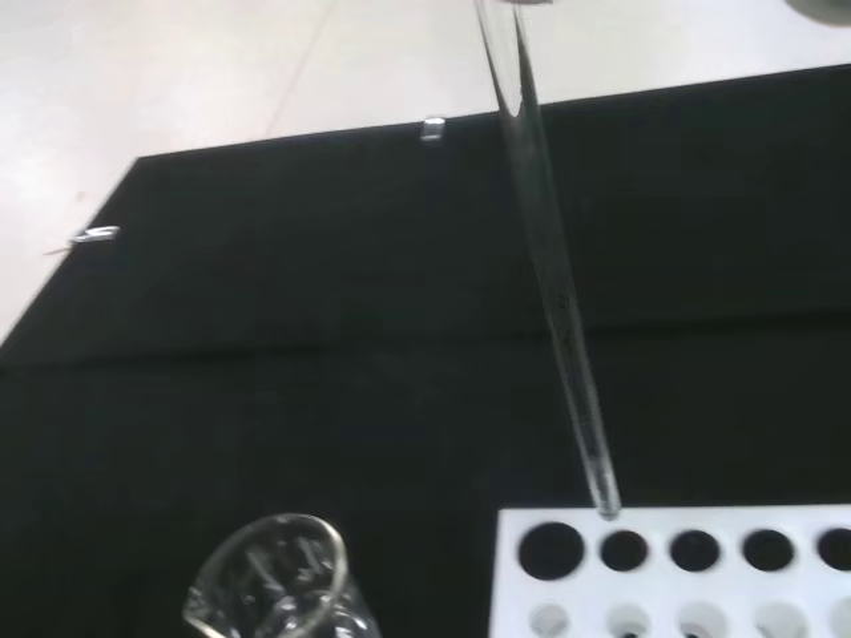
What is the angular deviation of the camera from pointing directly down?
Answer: Approximately 50 deg
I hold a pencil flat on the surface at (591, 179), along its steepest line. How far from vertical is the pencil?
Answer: Approximately 90 deg
